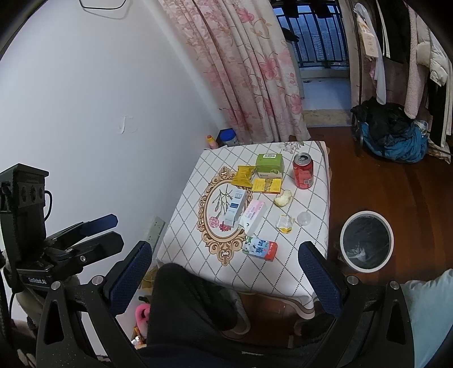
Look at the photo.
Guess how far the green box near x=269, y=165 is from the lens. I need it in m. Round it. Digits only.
0.56
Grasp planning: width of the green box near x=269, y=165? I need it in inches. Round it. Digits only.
4
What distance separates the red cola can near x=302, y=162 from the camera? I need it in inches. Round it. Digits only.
18
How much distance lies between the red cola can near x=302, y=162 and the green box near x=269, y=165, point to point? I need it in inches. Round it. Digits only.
5
